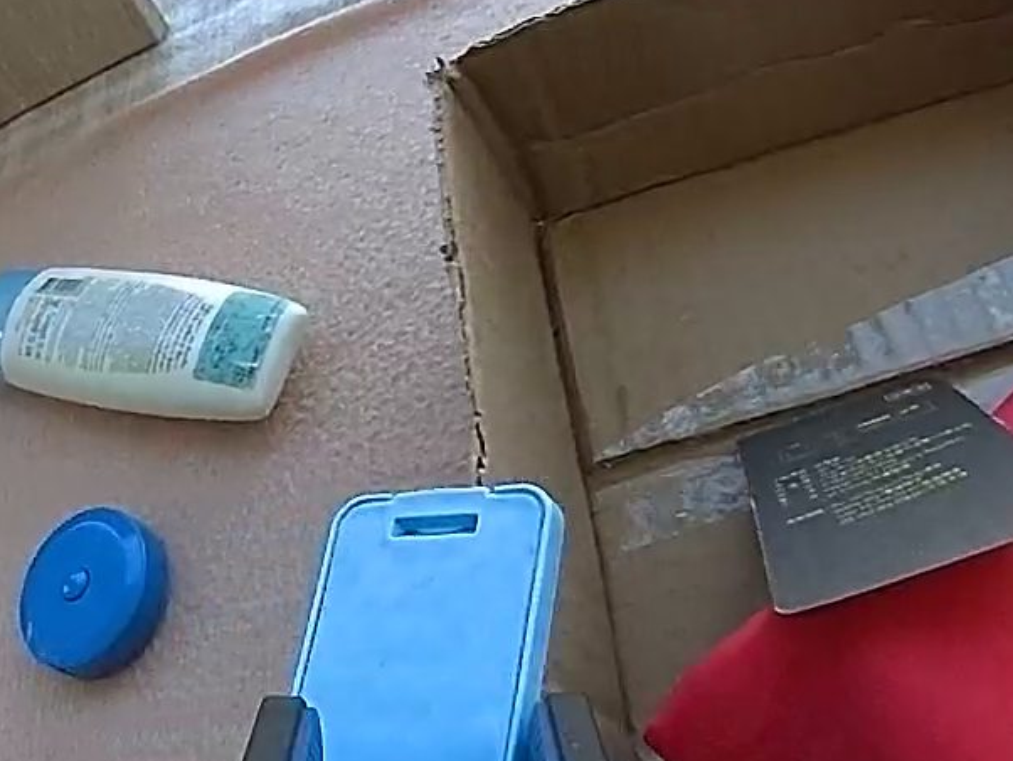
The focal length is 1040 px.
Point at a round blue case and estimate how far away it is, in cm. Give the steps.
Location: (90, 593)
Opposite edges: (60, 674), (129, 513)
Size in the image = sqrt((129 - 60)^2 + (674 - 513)^2) = 175 px
True size ≈ 5.0 cm
Distance from the camera = focal length * true size / size in the image = 1040 * 5.0 / 175 = 29.7 cm
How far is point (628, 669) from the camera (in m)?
0.217
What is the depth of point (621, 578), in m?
0.227
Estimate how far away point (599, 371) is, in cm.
25.0
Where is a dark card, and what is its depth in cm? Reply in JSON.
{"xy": [901, 505], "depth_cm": 15.5}
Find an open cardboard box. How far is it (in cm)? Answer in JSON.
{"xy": [482, 298], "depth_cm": 21.2}
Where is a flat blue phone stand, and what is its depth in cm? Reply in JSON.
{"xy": [423, 657], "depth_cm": 13.6}
